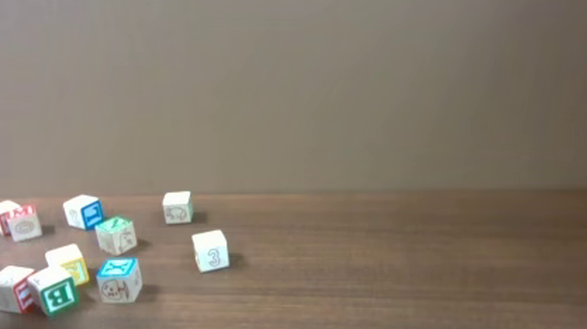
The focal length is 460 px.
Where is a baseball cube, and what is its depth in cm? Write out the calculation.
Pixel: (121, 272)
Edge pixels: (97, 281), (141, 281)
Apparent span = 141 − 97 = 44 px
Real span ≈ 3.8 cm
Distance from the camera = focal length × real span / apparent span = 460 × 3.8 / 44 = 39.7 cm
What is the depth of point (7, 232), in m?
0.542
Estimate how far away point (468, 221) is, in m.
0.550
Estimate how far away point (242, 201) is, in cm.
61.5
